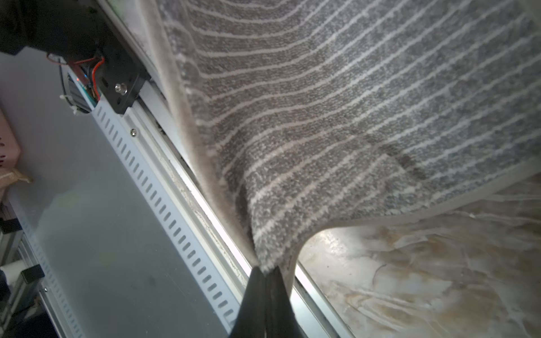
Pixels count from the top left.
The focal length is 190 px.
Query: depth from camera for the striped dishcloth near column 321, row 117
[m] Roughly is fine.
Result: ~0.14 m.
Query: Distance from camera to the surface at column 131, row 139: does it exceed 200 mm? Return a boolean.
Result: True
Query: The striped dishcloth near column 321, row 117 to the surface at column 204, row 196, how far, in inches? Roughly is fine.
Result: ~6 in.
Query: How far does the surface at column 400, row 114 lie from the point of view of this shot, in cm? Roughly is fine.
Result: ~13 cm.
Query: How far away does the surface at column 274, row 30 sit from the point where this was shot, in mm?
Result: ~140 mm.
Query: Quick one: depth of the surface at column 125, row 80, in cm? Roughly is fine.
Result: ~23 cm.
